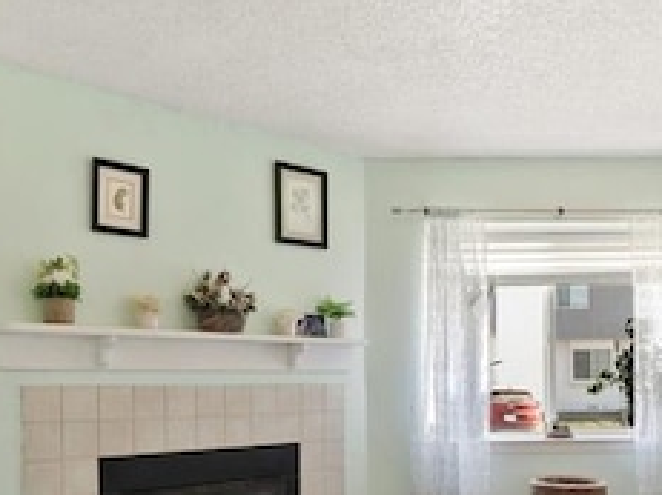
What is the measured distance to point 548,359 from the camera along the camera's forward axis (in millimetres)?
4538

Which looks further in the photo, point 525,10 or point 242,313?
point 242,313

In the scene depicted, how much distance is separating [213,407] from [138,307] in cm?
58

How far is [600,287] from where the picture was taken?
4.56m

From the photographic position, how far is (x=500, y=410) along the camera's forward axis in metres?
4.45

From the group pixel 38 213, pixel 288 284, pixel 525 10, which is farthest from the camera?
pixel 288 284

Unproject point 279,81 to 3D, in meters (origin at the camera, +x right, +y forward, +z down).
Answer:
(-0.18, 3.40, -0.63)

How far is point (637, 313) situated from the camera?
13.7 ft

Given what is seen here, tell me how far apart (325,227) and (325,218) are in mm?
43

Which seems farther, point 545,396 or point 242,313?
point 545,396

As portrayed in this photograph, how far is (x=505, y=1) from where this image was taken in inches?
105

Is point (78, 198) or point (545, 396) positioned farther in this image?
point (545, 396)

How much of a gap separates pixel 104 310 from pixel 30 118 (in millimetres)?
783

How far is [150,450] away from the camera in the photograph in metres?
3.46

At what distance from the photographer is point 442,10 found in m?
2.74

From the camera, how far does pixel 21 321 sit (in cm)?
320

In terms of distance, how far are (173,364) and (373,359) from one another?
45.7 inches

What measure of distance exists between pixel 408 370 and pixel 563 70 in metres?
1.79

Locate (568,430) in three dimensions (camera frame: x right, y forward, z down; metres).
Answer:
(1.33, 4.28, 1.02)

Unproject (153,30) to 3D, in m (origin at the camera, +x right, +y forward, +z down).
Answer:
(-0.58, 2.98, -0.71)

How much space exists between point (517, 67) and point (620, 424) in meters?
2.26

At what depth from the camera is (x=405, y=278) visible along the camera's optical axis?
4.35 m

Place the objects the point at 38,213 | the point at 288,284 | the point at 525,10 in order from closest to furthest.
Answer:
the point at 525,10 < the point at 38,213 < the point at 288,284
